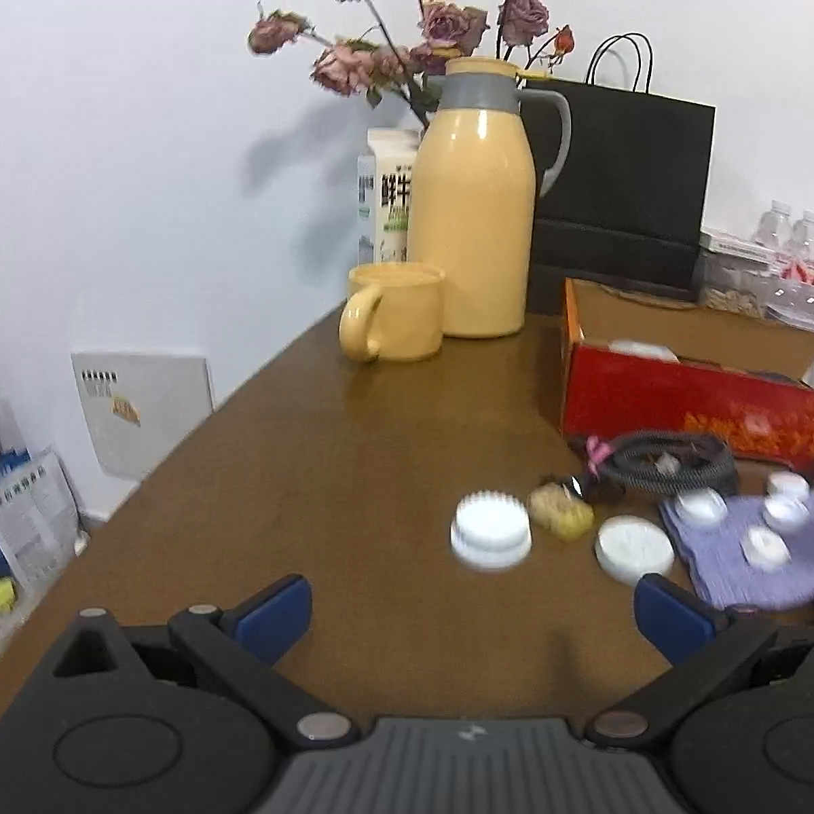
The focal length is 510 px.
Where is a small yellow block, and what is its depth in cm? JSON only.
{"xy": [561, 514], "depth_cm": 26.8}
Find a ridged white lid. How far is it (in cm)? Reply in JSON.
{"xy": [491, 529], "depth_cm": 24.6}
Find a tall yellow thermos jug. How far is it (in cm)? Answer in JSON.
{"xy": [475, 204], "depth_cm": 46.9}
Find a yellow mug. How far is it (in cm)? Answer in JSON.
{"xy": [396, 319], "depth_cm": 45.0}
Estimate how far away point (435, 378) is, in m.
0.444
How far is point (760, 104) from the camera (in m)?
0.554
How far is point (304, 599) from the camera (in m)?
0.129
